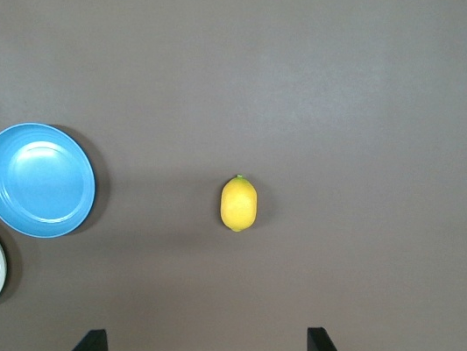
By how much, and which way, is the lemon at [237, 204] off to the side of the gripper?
Right 26 mm

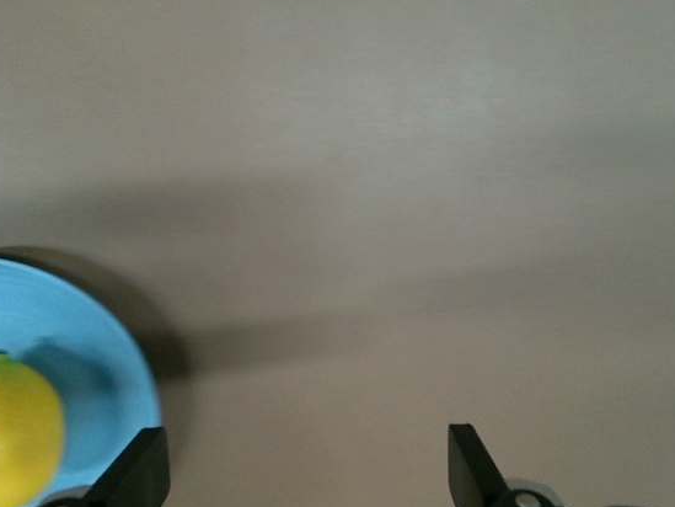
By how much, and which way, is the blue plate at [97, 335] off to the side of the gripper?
Left 138 mm

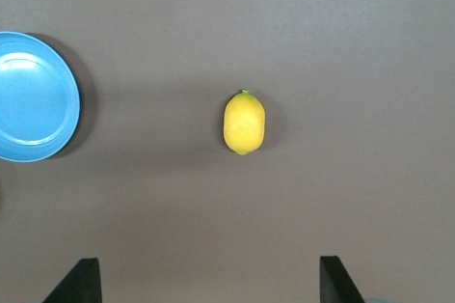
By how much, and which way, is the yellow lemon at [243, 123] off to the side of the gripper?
Right 25 mm

